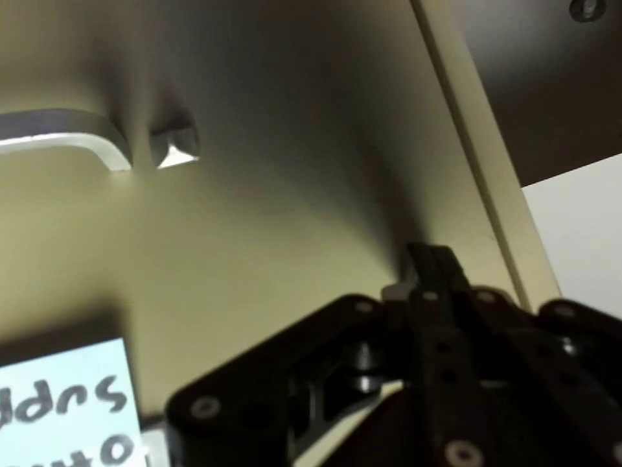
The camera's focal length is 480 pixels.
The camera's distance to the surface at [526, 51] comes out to 101.6 centimeters.
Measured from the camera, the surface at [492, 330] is 10.8 centimeters away.
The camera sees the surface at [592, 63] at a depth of 98.2 centimeters.
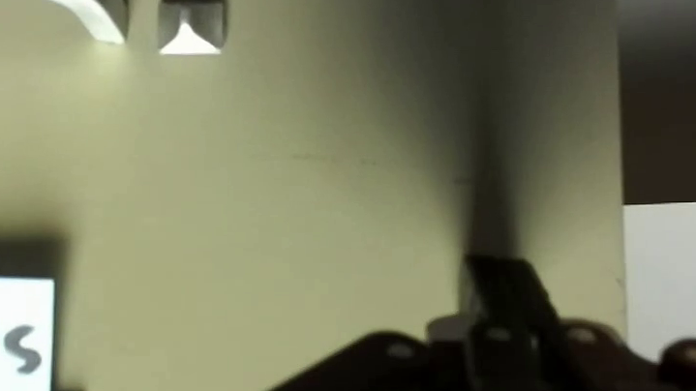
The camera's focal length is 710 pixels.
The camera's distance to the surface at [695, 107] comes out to 105.9 centimeters.
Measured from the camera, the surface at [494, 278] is 15.2 centimeters away.
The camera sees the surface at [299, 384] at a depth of 10.8 centimeters.
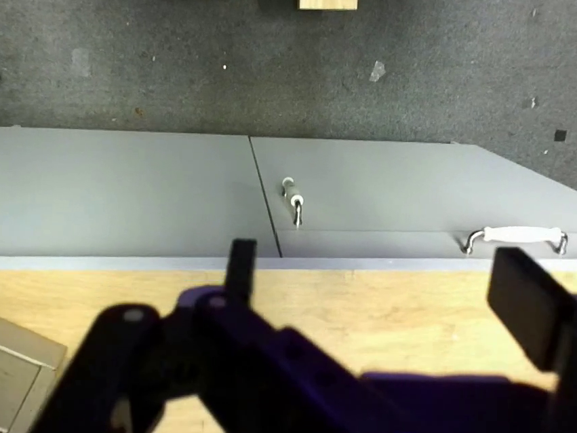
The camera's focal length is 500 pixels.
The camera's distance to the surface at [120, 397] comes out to 8.6 centimeters.
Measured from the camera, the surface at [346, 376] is 8.8 centimeters away.
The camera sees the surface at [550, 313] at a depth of 13.0 centimeters.
